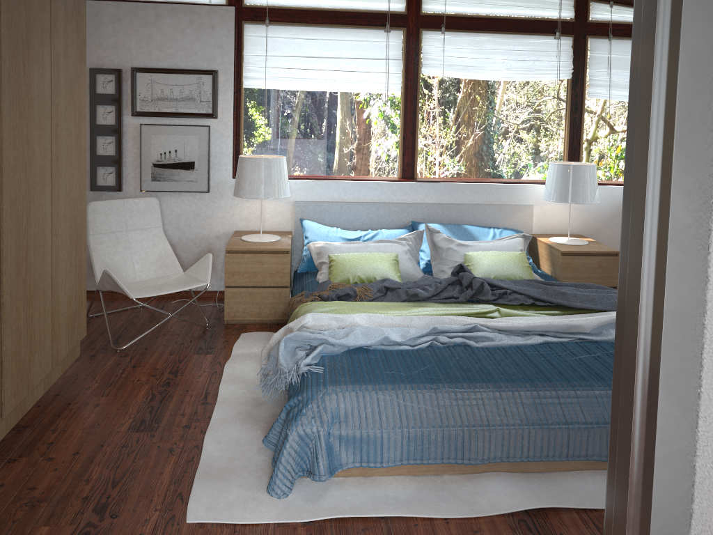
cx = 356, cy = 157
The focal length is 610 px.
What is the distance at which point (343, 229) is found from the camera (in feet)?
15.3

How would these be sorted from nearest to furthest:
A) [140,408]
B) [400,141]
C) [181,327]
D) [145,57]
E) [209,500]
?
[209,500] < [140,408] < [181,327] < [145,57] < [400,141]

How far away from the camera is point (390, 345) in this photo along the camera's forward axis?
9.44 ft

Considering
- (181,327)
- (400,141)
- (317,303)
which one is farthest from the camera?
(400,141)

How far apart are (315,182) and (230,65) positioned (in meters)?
1.08

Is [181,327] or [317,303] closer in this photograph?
[317,303]

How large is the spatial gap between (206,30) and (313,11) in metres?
0.83

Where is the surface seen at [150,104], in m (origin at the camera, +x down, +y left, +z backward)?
(-0.39, 1.52, -4.47)

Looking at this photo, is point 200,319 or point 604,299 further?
point 200,319

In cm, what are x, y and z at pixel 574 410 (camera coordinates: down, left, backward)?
(102, -88, -245)

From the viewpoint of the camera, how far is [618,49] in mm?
4910

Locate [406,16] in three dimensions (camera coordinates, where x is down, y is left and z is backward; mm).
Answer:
(-1102, -390, -4756)

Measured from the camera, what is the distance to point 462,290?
11.4 ft

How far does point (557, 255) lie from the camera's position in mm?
4267

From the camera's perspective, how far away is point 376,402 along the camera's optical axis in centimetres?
241

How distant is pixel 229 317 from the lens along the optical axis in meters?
4.02

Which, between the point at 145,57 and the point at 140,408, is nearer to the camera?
the point at 140,408

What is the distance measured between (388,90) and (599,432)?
2.94 m

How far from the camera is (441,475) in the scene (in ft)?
7.79

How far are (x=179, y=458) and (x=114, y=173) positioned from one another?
2.54 metres

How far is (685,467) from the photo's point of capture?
667 mm

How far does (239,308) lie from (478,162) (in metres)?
2.19

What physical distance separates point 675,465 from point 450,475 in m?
1.93
